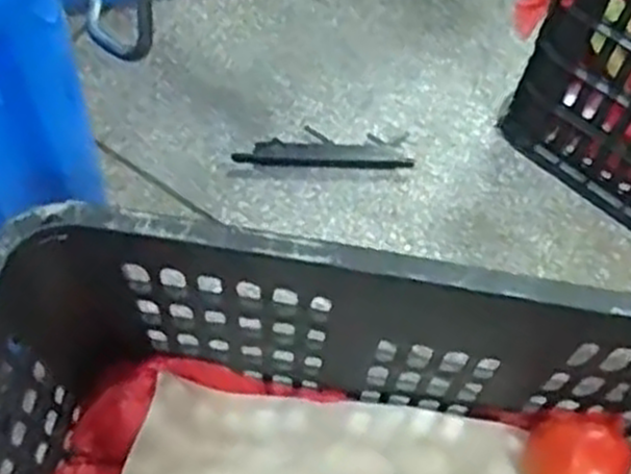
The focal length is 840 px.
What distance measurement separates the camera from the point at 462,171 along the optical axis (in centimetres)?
76.7

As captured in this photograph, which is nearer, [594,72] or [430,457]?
[430,457]

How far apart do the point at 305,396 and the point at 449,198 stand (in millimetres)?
245

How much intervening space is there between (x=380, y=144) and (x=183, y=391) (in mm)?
307

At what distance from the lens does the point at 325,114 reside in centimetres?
79.8

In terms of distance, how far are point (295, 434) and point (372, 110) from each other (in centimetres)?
34.1

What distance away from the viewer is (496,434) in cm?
57.9

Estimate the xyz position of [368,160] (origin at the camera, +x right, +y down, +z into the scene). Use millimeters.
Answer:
(49, -70, 771)

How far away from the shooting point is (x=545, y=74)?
2.319 ft

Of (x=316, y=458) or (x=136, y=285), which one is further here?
(x=316, y=458)

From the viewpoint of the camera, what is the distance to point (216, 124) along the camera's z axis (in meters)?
0.779

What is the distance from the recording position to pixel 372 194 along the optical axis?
755 mm

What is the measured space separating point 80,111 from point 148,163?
0.730 feet

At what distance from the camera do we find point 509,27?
0.850 m

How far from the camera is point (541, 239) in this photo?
738 millimetres

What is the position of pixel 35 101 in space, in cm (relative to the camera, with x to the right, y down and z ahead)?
(-15.6, -7.6, 47.1)

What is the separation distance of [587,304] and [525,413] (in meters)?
0.177

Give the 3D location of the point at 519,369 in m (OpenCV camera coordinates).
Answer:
(0.125, 0.081, 0.510)

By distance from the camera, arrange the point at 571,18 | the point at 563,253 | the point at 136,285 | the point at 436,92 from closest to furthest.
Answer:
the point at 136,285
the point at 571,18
the point at 563,253
the point at 436,92

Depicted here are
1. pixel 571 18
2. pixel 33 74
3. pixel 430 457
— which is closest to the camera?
pixel 33 74

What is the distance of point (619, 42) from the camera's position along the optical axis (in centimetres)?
62.9

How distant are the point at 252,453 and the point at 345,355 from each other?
10.9 cm
